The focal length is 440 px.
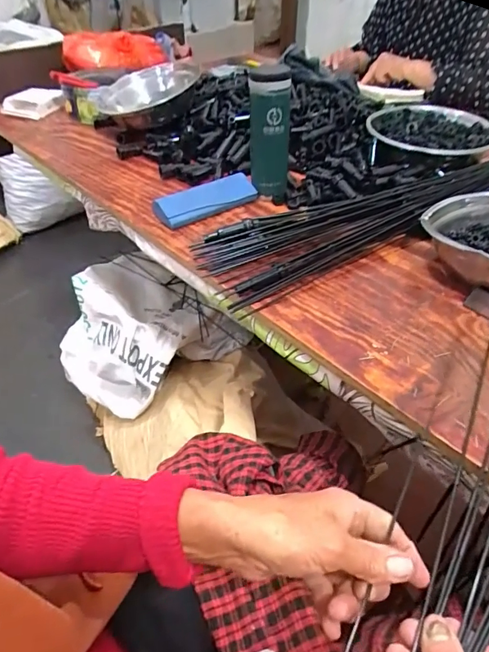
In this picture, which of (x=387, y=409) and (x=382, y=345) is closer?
(x=387, y=409)

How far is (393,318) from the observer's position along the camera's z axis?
512 mm

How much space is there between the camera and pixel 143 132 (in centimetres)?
93.0

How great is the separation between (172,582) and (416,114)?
857 millimetres

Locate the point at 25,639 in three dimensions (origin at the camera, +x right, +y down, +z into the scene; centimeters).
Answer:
(-9.5, 13.7, 18.7)

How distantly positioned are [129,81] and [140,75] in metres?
0.04

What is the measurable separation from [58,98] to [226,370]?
0.88 metres

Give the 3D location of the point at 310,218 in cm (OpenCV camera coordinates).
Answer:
(9.0, -14.6, 60.3)

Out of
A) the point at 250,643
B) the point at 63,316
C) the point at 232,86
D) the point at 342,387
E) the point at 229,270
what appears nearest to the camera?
the point at 250,643

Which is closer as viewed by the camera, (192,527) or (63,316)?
(192,527)

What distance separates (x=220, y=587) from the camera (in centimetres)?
40.8

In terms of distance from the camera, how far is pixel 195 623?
39.7 centimetres

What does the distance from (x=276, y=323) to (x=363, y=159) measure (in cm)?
40.8

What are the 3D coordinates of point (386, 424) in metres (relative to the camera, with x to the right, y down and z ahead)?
(0.145, 0.101, 0.441)

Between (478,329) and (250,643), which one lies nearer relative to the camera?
(250,643)

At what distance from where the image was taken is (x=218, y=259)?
0.60 meters

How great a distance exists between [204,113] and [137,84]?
21.5 cm

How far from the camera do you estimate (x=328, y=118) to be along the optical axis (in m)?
0.82

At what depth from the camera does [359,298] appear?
1.770 feet

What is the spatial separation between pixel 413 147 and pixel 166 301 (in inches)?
24.42

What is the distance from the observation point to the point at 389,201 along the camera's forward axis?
0.62m

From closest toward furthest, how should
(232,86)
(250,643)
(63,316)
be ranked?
1. (250,643)
2. (232,86)
3. (63,316)

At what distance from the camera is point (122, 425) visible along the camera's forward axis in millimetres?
1083
